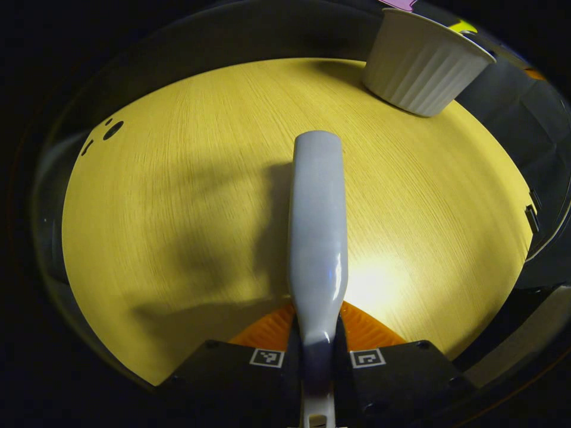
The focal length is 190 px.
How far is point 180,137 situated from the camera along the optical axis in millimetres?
175

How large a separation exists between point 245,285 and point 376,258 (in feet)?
0.337

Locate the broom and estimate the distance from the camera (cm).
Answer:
[317,238], 8.5 cm

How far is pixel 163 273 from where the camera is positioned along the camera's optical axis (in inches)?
5.02

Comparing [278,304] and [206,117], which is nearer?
[278,304]

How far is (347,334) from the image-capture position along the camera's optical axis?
72 millimetres

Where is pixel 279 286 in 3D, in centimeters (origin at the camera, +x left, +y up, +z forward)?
(0.6, -5.8, 12.7)

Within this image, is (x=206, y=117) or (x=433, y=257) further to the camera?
(x=206, y=117)

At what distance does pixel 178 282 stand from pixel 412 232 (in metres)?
0.204

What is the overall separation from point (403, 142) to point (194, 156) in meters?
0.230

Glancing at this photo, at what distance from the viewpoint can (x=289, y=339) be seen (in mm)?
73

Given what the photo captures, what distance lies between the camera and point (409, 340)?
0.105m

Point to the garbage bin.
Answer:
(423, 62)

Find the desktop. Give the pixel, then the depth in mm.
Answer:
(175, 195), 150 mm

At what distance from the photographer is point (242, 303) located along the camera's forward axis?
12.2cm

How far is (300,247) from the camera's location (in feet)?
0.284

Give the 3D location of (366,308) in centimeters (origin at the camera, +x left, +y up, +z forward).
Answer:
(-6.0, -8.3, 12.0)

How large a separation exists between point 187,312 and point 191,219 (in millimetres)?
85

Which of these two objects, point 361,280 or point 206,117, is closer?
point 361,280

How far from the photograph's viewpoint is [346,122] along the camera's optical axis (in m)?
0.185
